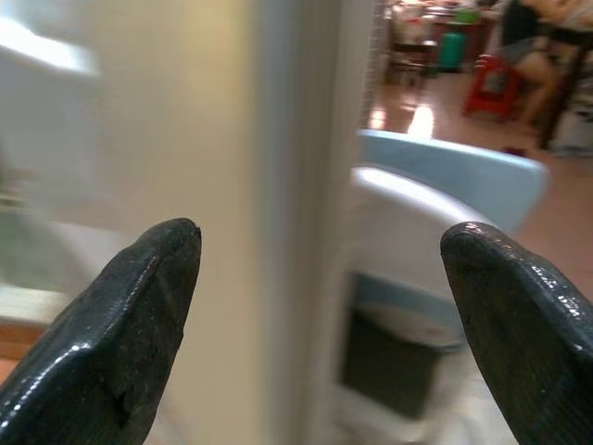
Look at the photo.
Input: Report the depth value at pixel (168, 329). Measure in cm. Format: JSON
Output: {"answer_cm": 7.7}
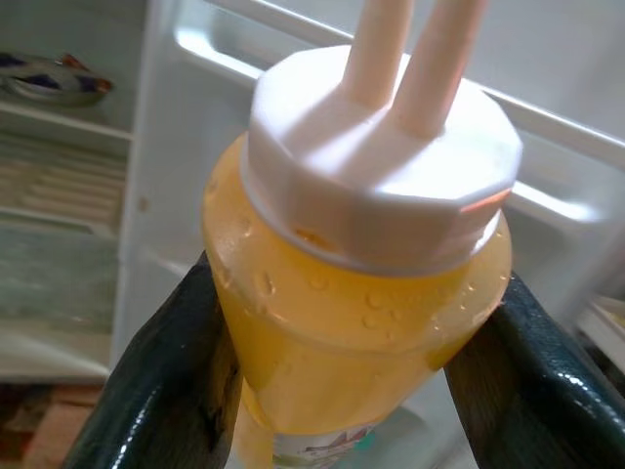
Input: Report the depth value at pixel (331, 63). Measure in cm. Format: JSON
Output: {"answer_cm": 6.6}
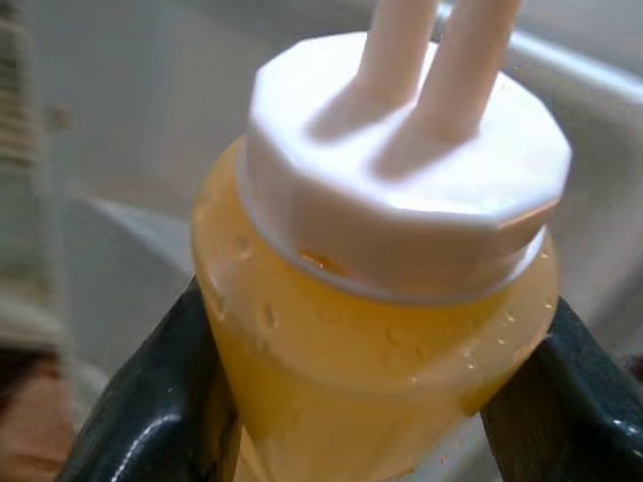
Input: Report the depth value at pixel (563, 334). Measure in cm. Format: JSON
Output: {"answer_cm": 6.5}
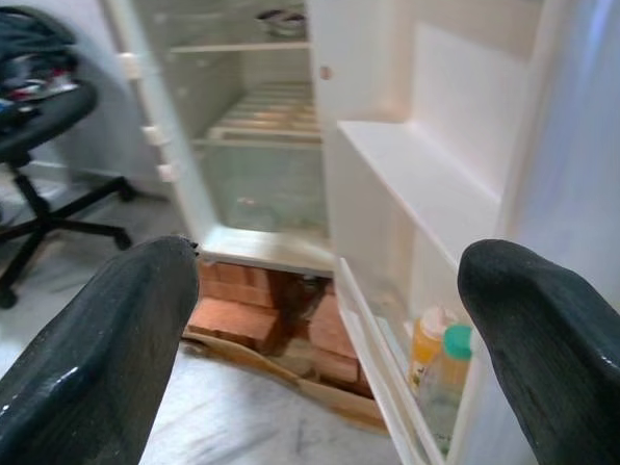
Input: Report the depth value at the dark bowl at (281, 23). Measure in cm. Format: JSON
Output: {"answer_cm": 72.5}
